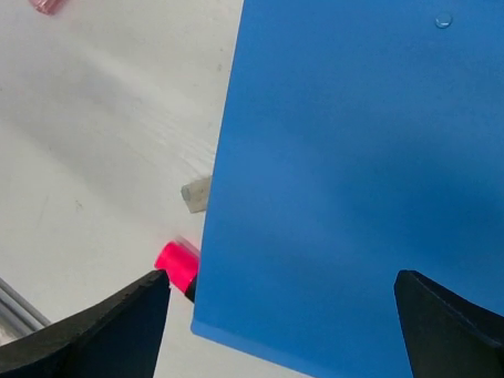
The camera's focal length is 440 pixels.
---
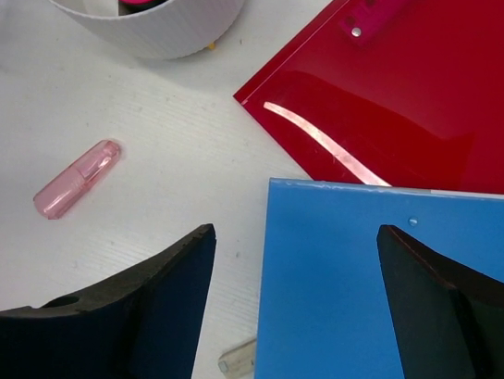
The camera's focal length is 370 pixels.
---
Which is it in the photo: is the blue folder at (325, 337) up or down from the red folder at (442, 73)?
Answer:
Down
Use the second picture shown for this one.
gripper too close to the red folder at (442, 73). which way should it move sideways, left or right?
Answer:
Left
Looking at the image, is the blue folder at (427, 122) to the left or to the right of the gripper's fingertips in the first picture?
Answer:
Right
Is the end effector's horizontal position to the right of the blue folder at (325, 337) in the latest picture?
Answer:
No
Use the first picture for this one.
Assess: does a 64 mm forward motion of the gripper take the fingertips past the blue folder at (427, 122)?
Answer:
No
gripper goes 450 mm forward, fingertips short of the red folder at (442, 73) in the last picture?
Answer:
No
